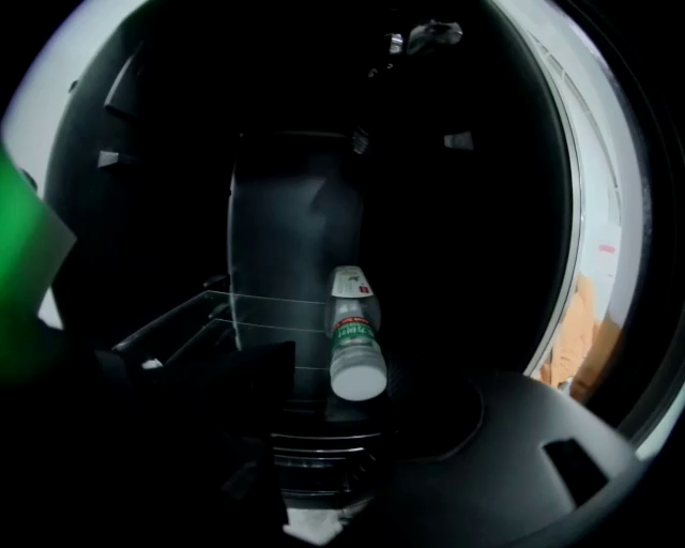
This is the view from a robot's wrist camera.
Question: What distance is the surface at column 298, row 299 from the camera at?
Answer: About 32.9 centimetres.

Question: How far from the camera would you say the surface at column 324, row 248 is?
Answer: About 31.8 centimetres.

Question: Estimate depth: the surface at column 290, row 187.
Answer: About 29.0 centimetres.

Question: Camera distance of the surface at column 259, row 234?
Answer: About 30.2 centimetres.

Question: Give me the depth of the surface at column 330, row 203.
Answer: About 30.3 centimetres.

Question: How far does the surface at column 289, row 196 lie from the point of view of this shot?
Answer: About 29.4 centimetres.

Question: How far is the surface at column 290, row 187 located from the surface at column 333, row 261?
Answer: About 17.0 centimetres.

